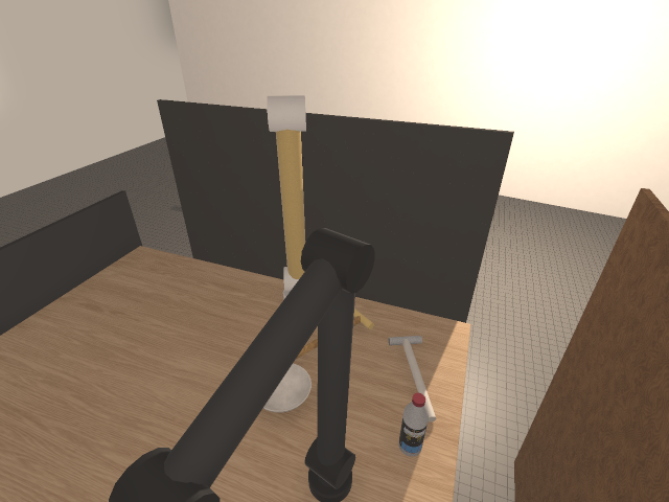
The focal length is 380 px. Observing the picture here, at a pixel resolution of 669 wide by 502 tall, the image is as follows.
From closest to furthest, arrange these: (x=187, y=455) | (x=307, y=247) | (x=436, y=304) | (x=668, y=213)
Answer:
(x=187, y=455)
(x=307, y=247)
(x=668, y=213)
(x=436, y=304)

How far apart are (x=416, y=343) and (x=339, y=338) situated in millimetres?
715

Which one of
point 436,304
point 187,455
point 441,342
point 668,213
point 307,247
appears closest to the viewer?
point 187,455

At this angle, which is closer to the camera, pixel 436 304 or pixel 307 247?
pixel 307 247

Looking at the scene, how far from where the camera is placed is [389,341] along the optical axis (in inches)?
50.18

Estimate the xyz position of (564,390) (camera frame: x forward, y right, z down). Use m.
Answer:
(1.230, 0.746, 0.452)

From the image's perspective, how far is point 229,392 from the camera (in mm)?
454

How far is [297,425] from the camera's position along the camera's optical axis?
1.031 meters

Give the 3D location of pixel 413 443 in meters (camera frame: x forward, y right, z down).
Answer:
(0.930, 0.193, 0.472)

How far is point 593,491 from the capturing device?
2.990 ft

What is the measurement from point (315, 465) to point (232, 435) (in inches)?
18.87

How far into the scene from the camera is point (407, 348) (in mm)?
1236

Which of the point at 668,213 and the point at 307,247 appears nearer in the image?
the point at 307,247

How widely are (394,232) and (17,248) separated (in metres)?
1.408

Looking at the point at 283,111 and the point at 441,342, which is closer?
the point at 283,111

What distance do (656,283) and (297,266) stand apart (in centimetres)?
98.2

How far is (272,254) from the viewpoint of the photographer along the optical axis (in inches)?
78.71

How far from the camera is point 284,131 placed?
1027mm

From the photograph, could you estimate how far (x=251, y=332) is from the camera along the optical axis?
133.1 cm

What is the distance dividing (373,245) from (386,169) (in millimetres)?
365

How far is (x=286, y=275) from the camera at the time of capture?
1.391 meters

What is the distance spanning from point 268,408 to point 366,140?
3.398ft

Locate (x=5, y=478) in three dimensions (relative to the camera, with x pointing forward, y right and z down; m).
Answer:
(0.910, -0.788, 0.545)
